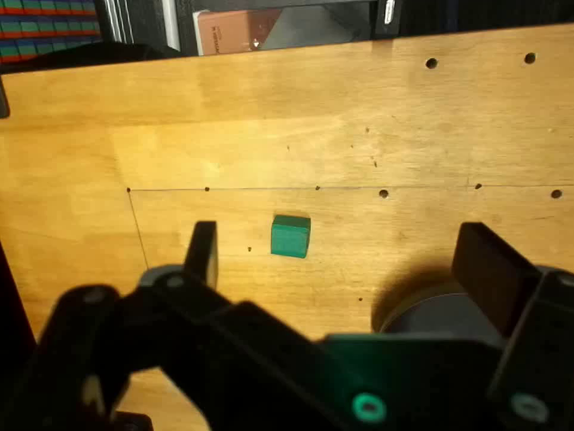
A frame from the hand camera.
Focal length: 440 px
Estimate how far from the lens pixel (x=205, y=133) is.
Approx. 520 mm.
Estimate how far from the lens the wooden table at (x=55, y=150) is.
Approx. 569 mm.
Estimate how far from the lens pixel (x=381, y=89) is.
Approx. 466 mm.
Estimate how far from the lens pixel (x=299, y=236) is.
Approx. 517 mm.
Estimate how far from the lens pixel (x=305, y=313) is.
Approx. 577 mm.
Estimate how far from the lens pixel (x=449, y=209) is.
Approx. 494 mm.
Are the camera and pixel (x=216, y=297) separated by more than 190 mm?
No.
